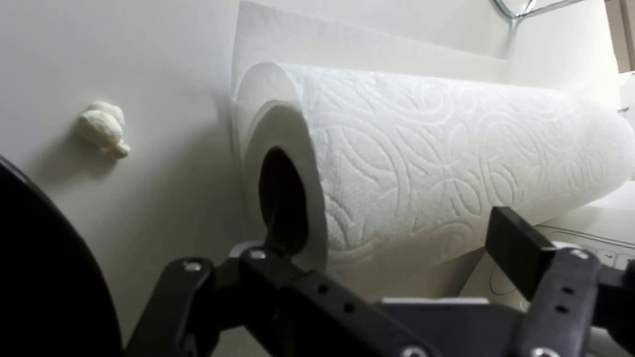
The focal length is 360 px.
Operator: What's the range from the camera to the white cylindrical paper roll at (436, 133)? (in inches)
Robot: ~6.4in
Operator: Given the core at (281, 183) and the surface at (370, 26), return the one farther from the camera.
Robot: The surface at (370, 26)
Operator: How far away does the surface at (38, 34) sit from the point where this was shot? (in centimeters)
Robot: ~13.8cm
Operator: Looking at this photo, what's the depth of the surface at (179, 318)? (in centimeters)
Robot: ~8.7cm
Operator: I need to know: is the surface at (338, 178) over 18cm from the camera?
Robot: No
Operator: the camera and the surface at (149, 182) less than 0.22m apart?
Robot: Yes
